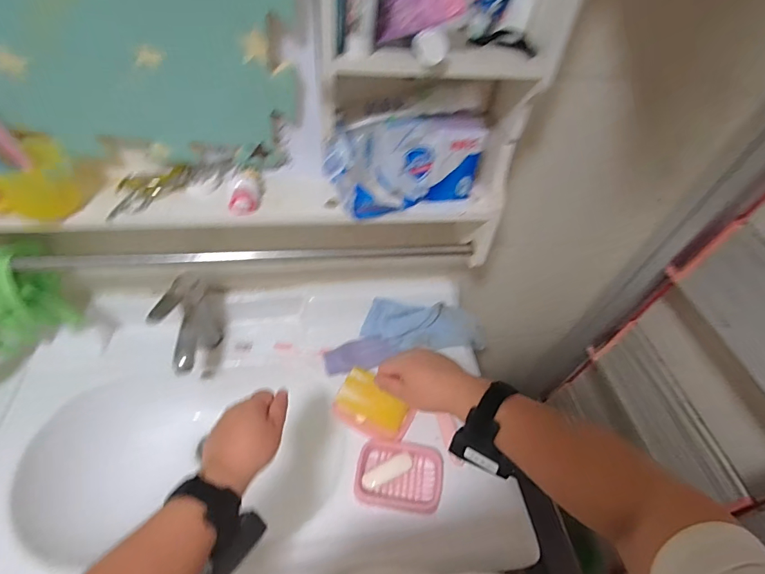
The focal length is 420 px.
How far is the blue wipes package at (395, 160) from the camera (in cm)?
52.8
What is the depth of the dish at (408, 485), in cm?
62.4
